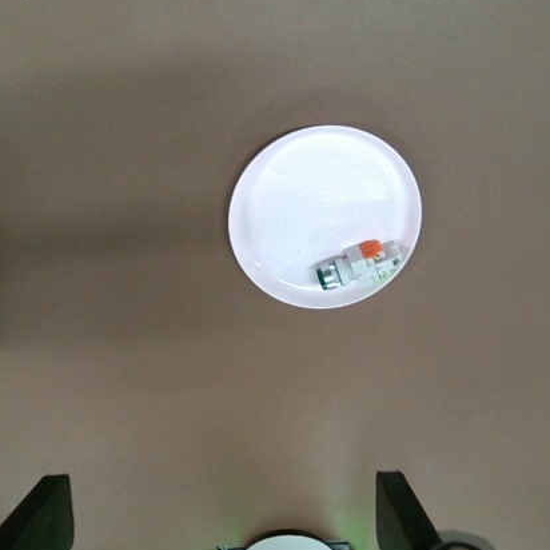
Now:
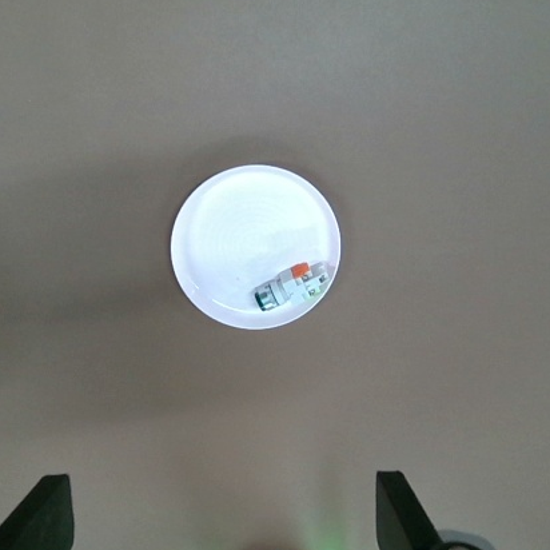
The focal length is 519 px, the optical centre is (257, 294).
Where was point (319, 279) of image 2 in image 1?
[393, 262]
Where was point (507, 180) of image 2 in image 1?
out of view
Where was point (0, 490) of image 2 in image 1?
[21, 447]
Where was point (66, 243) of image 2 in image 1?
[109, 196]
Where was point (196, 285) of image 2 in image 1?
[252, 255]
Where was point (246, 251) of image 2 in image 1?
[312, 222]
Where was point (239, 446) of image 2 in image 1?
[276, 424]
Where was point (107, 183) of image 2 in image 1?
[162, 131]
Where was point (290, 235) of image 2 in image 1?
[364, 208]
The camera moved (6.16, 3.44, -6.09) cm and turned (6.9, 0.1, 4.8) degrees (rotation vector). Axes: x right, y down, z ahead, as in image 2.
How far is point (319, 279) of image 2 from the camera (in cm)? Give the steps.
In image 1: (393, 262)
Lens distortion: small
Without the rotation = (393, 262) rotated by (-6.9, -0.1, -4.8) degrees = (391, 313)
Disparity in x = 391 - 319 = 72 px
Pixels from centre = 391 - 257 = 134 px
Depth = (focal length × move right - pixels from centre × move ahead) / disparity = (519 × 6.16 - 134 × (-6.09)) / 72 = (3197.04 - (-816.06)) / 72 = 4013.1 / 72 = 55.7 cm
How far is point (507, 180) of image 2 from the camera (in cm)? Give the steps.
In image 1: out of view, so can't triangulate
Depth by eye ≈ 56.0 cm
